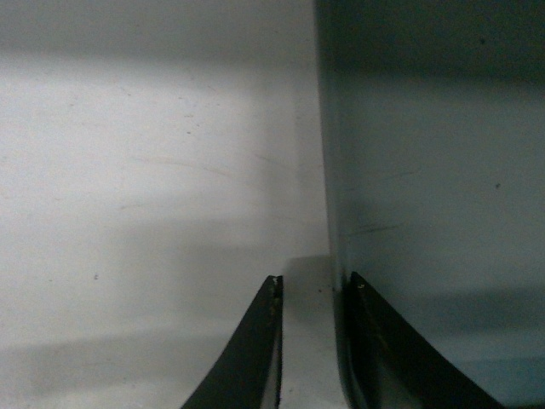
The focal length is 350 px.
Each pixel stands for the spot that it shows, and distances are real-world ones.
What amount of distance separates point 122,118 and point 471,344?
0.426 ft

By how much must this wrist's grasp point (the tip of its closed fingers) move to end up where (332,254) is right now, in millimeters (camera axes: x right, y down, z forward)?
(7, -10, 3)

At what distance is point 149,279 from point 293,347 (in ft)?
0.154

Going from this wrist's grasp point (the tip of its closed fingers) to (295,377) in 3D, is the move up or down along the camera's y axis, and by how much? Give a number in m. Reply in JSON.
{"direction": "down", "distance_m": 0.027}

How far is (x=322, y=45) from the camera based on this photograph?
0.351ft

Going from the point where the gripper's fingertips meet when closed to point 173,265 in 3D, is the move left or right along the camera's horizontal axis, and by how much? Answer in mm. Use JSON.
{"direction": "left", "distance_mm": 40}

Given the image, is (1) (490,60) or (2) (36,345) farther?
(1) (490,60)

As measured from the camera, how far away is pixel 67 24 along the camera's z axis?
10.3cm

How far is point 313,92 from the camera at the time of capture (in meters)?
0.108

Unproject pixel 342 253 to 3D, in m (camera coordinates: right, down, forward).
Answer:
(0.019, 0.013, 0.108)

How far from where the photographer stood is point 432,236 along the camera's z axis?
0.111m

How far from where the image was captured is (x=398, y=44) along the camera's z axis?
109mm

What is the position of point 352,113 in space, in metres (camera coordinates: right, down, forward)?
(0.023, -0.031, 0.109)

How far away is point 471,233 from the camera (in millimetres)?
110

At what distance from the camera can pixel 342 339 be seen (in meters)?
0.098

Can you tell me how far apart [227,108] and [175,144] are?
0.066ft

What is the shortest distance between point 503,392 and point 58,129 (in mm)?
157

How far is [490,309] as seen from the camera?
0.109m

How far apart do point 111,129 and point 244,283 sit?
6.1 centimetres

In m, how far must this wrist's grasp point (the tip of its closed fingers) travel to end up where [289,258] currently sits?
0.011

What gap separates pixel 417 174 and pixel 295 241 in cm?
4.5

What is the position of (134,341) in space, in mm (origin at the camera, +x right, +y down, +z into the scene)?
(-42, 37, 98)

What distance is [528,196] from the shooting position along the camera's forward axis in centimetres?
11.3
